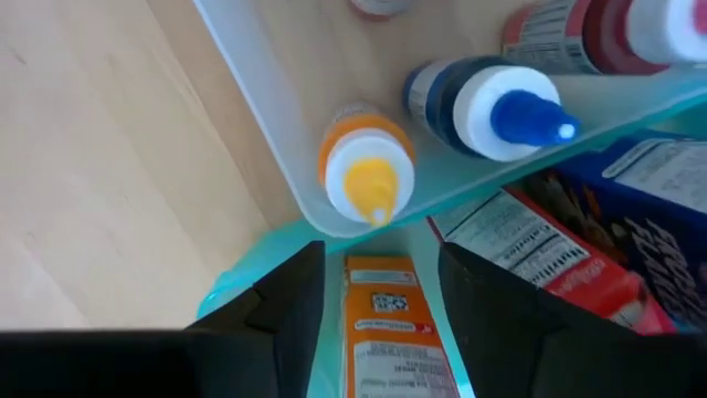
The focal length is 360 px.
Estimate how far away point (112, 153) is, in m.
0.20
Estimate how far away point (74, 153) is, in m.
0.20
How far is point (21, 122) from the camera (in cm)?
19.4
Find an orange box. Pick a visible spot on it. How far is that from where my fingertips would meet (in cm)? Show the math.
Where the fingertips would meet: at (387, 258), depth ≈ 10.9 cm
Orange box: at (390, 333), depth ≈ 14.4 cm
Ahead = object depth − fingertip depth = 14.4 − 10.9 = 3.5 cm
Right of the fingertips ≈ 0.5 cm
Down from the fingertips ≈ 3.6 cm
Straight-line distance = √(ahead² + right² + down²) = √(3.5² + 0.5² + 3.6²) = 5.0 cm
